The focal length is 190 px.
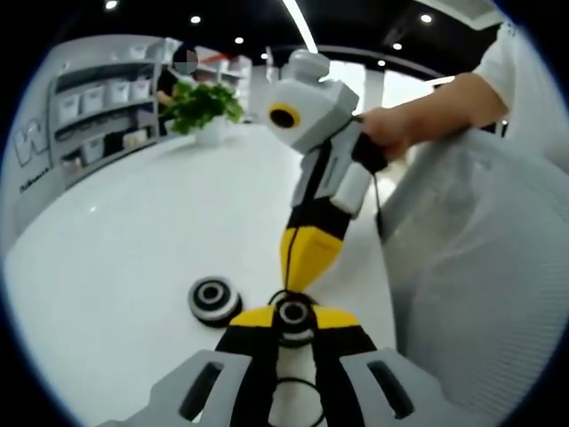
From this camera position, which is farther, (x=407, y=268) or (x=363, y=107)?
(x=363, y=107)

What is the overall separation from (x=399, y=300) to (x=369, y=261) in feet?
0.208

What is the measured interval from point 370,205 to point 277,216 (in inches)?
6.36

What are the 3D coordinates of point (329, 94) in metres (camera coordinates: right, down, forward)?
(0.030, -0.093, 0.118)

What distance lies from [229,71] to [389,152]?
13.252 ft

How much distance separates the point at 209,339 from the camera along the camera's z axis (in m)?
0.114

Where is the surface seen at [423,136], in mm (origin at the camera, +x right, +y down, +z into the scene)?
(161, -99, 170)

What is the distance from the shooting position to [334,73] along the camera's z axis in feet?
12.273

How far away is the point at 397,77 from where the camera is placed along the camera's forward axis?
329.0 centimetres

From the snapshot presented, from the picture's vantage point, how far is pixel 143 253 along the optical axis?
0.181 metres

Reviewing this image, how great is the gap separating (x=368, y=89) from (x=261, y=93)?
9.210 feet

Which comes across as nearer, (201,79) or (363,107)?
(201,79)

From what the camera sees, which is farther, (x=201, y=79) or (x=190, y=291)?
(x=201, y=79)

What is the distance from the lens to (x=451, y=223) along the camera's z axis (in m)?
0.159

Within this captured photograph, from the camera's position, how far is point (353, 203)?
0.117 m

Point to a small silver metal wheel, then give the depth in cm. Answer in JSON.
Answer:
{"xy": [293, 315], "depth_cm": 11.7}

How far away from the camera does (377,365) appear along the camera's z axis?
0.048 metres

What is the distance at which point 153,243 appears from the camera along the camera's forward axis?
19.8cm
